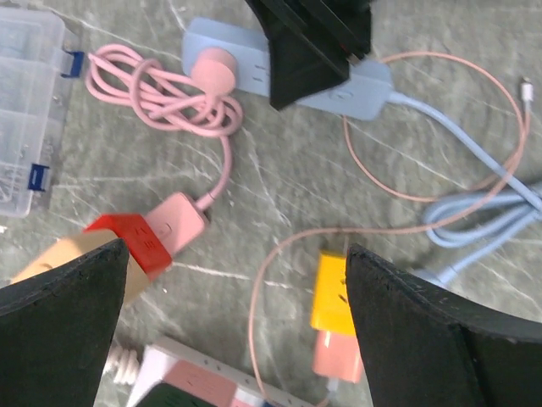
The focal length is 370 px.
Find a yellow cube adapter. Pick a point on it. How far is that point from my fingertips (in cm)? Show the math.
Where the fingertips would meet: at (236, 248), depth ≈ 14.9 cm
Yellow cube adapter: at (330, 318), depth ≈ 28.4 cm
Ahead = object depth - fingertip depth = 28.4 - 14.9 = 13.5 cm
Right of the fingertips ≈ 6.8 cm
Down from the fingertips ≈ 7.0 cm
Distance = √(ahead² + right² + down²) = √(13.5² + 6.8² + 7.0²) = 16.7 cm
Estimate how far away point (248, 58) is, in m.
0.292
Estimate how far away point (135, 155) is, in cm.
37.8
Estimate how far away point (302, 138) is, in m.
0.352
